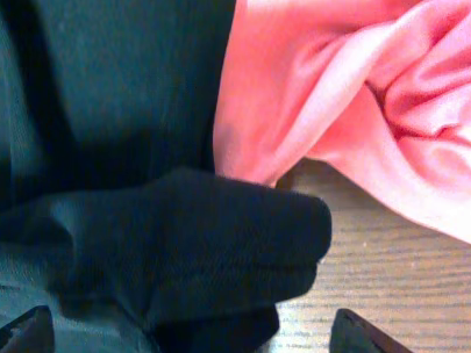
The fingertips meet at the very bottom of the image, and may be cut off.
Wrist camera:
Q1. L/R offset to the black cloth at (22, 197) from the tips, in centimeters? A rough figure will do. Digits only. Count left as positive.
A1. 7

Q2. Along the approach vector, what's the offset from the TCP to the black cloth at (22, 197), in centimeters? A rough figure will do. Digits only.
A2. 6

